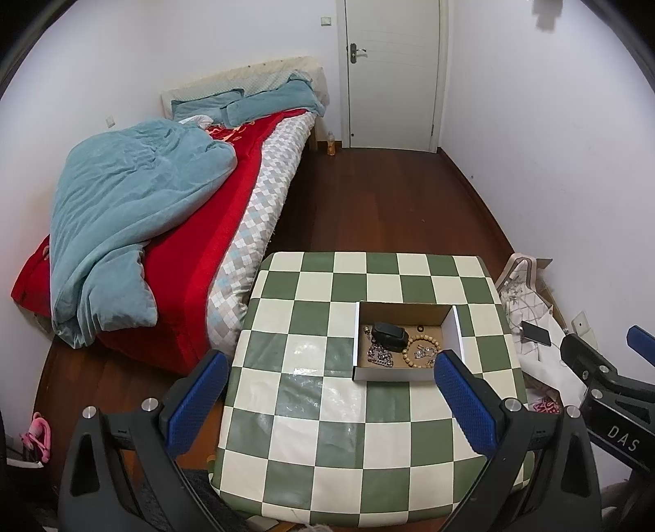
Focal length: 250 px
Q: Does the camera see the white door near (x=393, y=74) at a greater distance than the green-and-white checked table near (x=311, y=409)? (Y/N)
A: Y
Q: Tell me how far into the scene the shallow white cardboard box near (x=394, y=373) sits, measured from the camera.
A: The z-distance from the camera to the shallow white cardboard box near (x=394, y=373) is 358 millimetres.
Q: Is point (x=417, y=315) more distant from the camera than 1000 millimetres? (Y/N)
A: N
